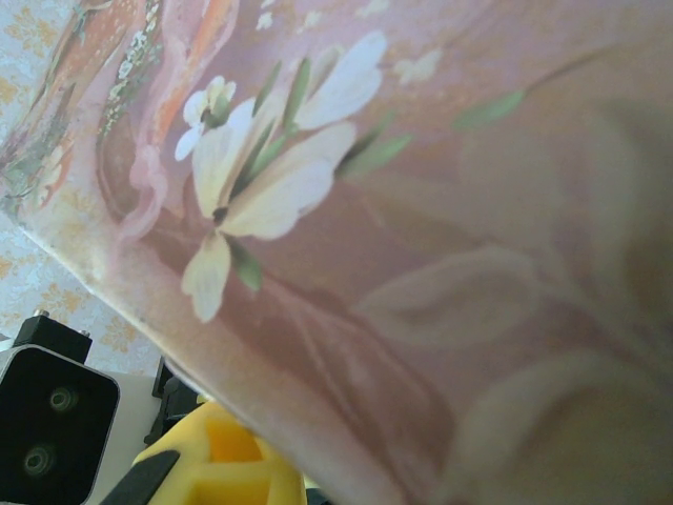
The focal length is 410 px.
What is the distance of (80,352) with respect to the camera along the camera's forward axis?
0.490 ft

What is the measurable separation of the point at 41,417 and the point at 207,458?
0.097 m

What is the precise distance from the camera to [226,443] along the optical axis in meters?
0.066

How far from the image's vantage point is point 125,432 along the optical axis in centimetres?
15.5

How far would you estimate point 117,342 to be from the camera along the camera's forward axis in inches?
24.77

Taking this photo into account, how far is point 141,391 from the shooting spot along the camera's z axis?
0.548 feet

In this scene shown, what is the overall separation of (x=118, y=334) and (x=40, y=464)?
572 mm

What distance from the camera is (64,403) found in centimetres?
13.1

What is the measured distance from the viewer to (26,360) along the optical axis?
125 millimetres

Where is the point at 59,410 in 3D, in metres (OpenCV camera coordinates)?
(-0.089, 0.051, 0.129)

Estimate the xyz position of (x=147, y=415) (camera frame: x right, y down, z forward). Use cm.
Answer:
(-7.8, 6.7, 16.6)

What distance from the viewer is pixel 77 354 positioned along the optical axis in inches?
5.82

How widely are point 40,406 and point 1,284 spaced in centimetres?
53.7

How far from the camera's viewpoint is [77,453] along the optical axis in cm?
13.1

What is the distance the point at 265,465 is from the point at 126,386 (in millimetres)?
128

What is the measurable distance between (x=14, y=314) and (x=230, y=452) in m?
0.638

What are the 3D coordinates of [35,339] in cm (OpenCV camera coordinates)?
(-10.2, 3.0, 13.6)
